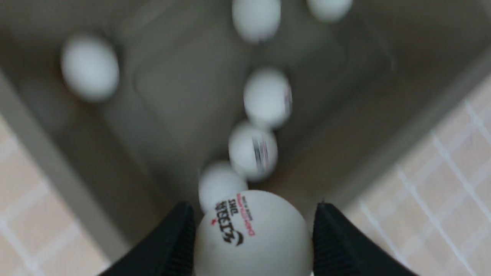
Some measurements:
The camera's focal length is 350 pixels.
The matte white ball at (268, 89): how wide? 4.0 centimeters
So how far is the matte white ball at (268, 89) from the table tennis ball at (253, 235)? 19.3 centimeters
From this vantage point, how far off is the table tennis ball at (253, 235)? 9.6 centimeters
